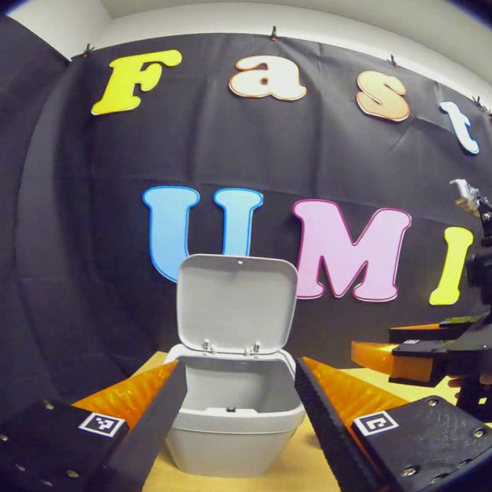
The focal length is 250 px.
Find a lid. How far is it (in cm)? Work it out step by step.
Position in the image: (236, 291)
Endpoints: (177, 301), (293, 308)
Size in pixels = sqrt((293 - 177)^2 + (308 - 301)^2) = 116 px
True size ≈ 19.4 cm
Depth = focal length * true size / size in pixels = 250 * 19.4 / 116 = 41.8 cm
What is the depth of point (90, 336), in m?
0.76
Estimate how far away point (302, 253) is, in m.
0.67
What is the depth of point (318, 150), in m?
0.64
